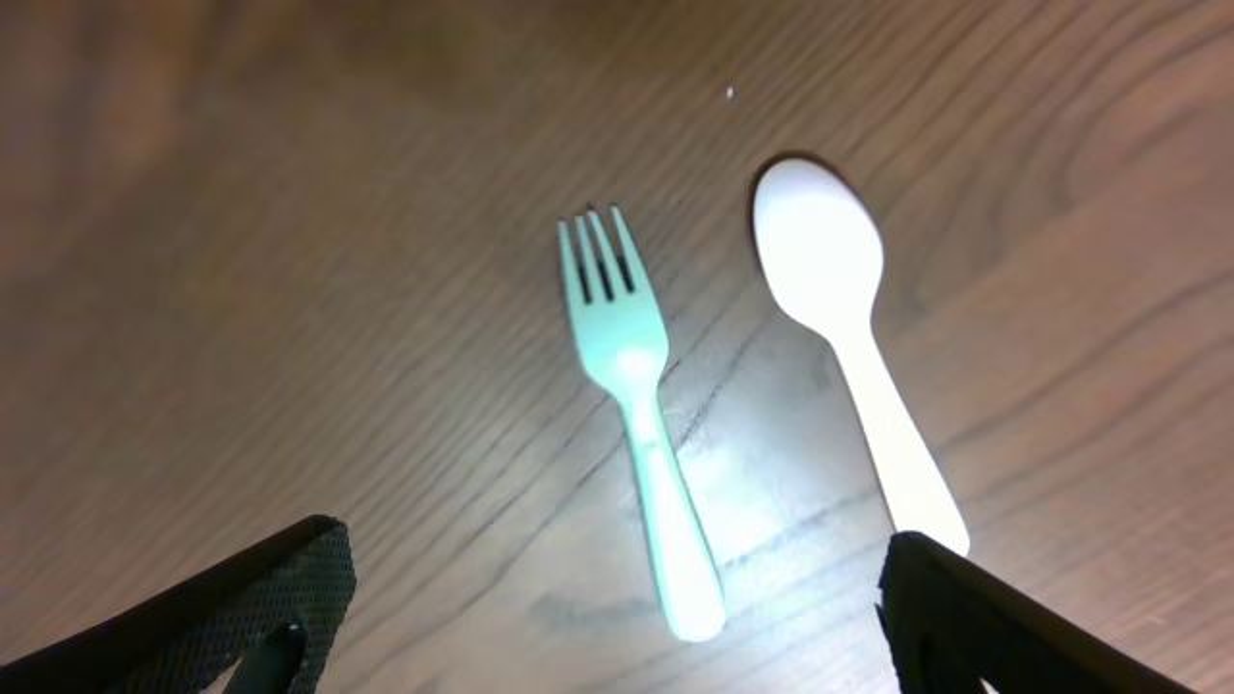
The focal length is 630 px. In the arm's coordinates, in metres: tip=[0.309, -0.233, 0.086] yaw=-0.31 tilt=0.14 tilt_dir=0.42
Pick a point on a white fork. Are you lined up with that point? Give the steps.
White fork: at (610, 297)
Spot straight below the gripper: (580, 362)
Error right in the image ≈ 0.008 m
Error up in the image ≈ 0.018 m
Image right, in the arm's axes = (cos(yaw), sin(yaw)) = (cos(-0.31), sin(-0.31)) = (0.952, -0.305)
Image up, in the arm's axes = (-sin(yaw), cos(yaw)) = (0.305, 0.952)
Move = error right * image right + error up * image up = 0.008 * (0.952, -0.305) + 0.018 * (0.305, 0.952) = (0.013, 0.015) m
New position = tip + move = (0.309, -0.233) + (0.013, 0.015) = (0.322, -0.218) m
Length of the move = sqrt(0.013^2 + 0.015^2) = 0.01985 m
Lined up (within 0.02 m)? 0.01985 < 0.02, so yes
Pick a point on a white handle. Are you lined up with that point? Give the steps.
White handle: at (922, 507)
Spot straight below the gripper: (580, 362)
Error right in the image ≈ 0.121 m
Error up in the image ≈ -0.062 m
Image right, in the arm's axes = (cos(yaw), sin(yaw)) = (cos(-0.31), sin(-0.31)) = (0.952, -0.305)
Image up, in the arm's axes = (-sin(yaw), cos(yaw)) = (0.305, 0.952)
Move = error right * image right + error up * image up = 0.121 * (0.952, -0.305) + (-0.062) * (0.305, 0.952) = (0.096, -0.096) m
New position = tip + move = (0.309, -0.233) + (0.096, -0.096) = (0.405, -0.329) m
Length of the move = sqrt(0.096^2 + (-0.096)^2) = 0.136 m
Lined up (within 0.02 m)? 0.136 >= 0.02, so no
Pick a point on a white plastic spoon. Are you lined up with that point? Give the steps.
White plastic spoon: at (816, 232)
Spot straight below the gripper: (580, 362)
Error right in the image ≈ 0.066 m
Error up in the image ≈ 0.037 m
Image right, in the arm's axes = (cos(yaw), sin(yaw)) = (cos(-0.31), sin(-0.31)) = (0.952, -0.305)
Image up, in the arm's axes = (-sin(yaw), cos(yaw)) = (0.305, 0.952)
Move = error right * image right + error up * image up = 0.066 * (0.952, -0.305) + 0.037 * (0.305, 0.952) = (0.074, 0.015) m
New position = tip + move = (0.309, -0.233) + (0.074, 0.015) = (0.383, -0.218) m
Length of the move = sqrt(0.074^2 + 0.015^2) = 0.076 m
Lined up (within 0.02 m)? 0.076 >= 0.02, so no
